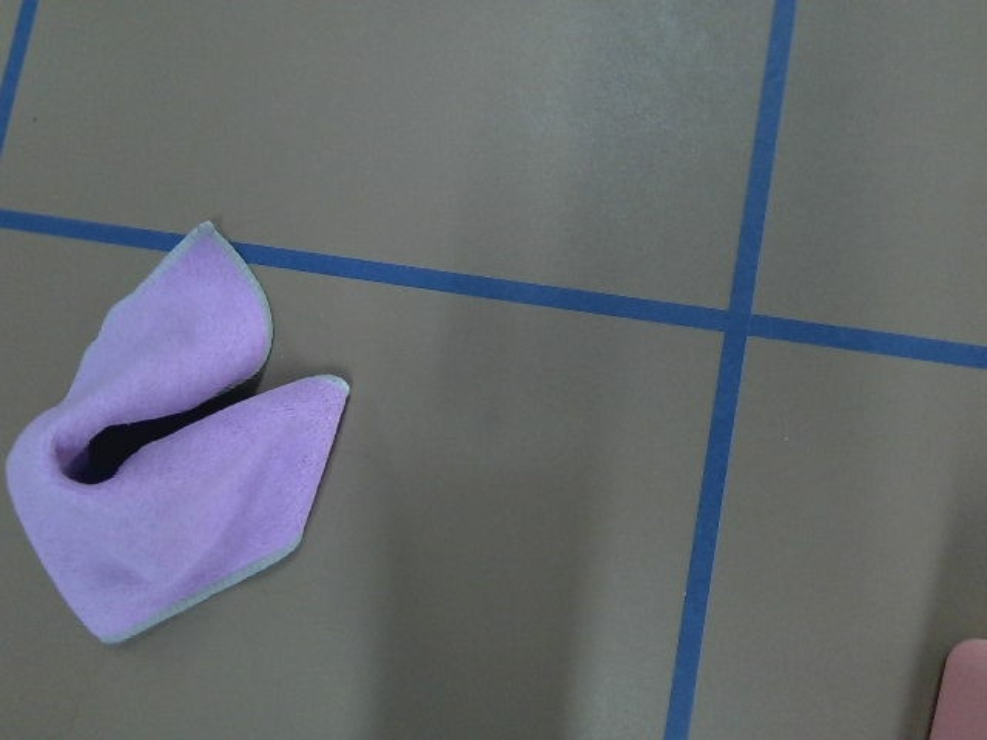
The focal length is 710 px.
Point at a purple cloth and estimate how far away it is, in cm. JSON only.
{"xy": [207, 504], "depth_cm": 30.6}
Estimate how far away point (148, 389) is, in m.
0.292
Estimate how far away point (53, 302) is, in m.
0.371
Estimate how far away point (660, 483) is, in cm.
32.0
